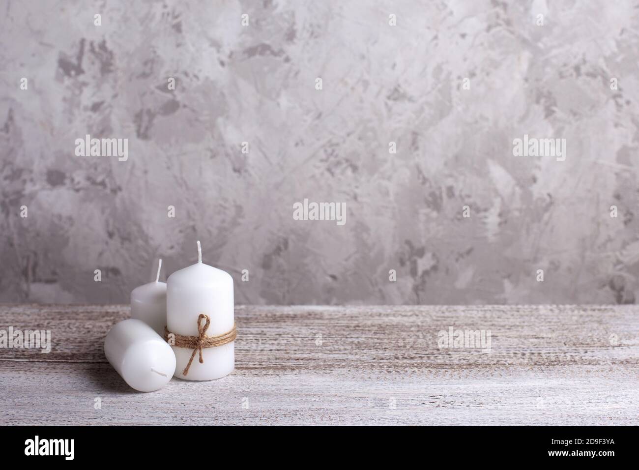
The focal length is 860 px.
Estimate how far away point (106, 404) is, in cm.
60.2
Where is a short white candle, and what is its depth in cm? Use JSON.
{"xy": [187, 311], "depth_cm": 63.3}
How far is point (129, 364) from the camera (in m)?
0.607
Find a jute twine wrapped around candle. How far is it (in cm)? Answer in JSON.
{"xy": [200, 339], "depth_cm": 63.1}
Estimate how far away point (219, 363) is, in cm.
64.4
